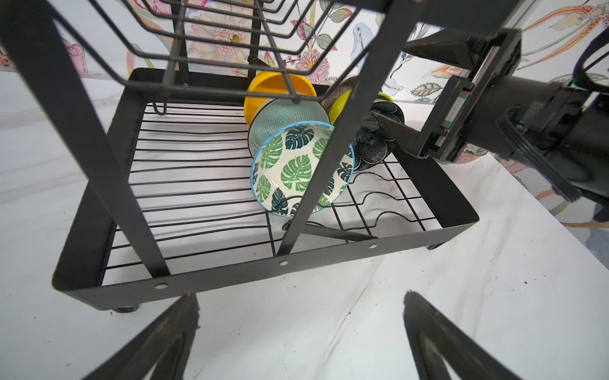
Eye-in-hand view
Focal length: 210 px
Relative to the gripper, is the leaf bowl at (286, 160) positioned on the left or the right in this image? left
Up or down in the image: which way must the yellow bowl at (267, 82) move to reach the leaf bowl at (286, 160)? down
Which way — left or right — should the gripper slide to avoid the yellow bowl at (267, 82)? right
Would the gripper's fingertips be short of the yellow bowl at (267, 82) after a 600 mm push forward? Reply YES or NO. NO
